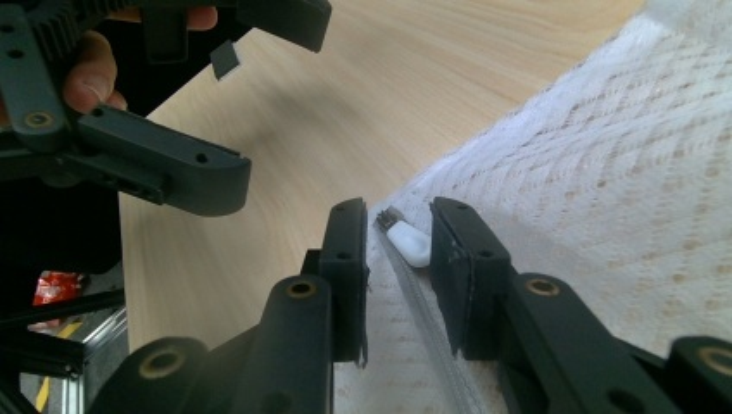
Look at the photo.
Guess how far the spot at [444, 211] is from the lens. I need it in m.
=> approx. 0.091 meters
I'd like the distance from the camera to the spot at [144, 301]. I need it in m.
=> approx. 0.186 meters
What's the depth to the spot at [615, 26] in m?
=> approx. 0.146 meters
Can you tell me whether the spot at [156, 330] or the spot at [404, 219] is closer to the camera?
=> the spot at [404, 219]
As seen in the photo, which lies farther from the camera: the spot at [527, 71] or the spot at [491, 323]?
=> the spot at [527, 71]
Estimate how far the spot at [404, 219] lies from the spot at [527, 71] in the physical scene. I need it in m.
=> approx. 0.085 meters
